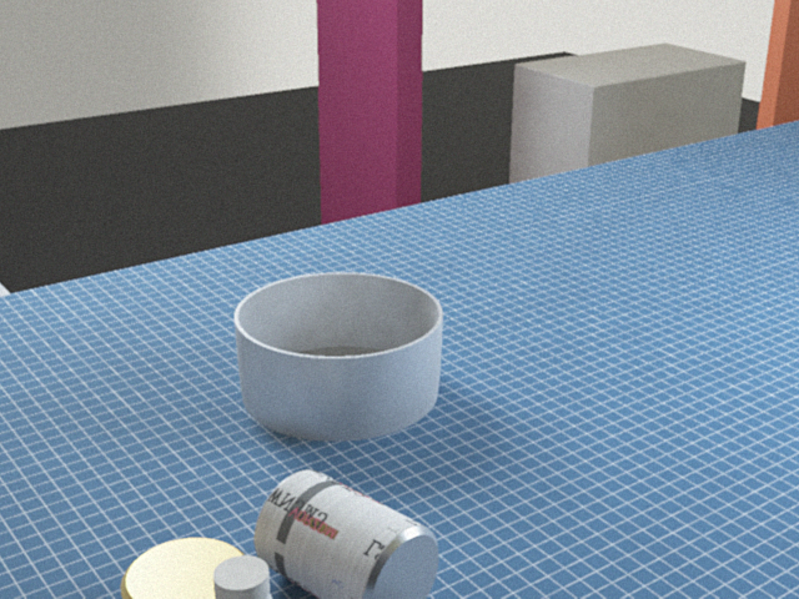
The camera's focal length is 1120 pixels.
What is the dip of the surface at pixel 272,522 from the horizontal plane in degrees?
57
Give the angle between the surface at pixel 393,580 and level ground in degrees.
90
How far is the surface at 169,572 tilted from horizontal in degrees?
0
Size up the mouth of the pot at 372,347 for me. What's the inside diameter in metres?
0.180
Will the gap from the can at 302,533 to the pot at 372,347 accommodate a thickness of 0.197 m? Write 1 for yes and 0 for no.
0
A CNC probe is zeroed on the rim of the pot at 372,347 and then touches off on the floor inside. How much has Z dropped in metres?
0.078
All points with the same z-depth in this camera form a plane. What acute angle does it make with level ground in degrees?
66
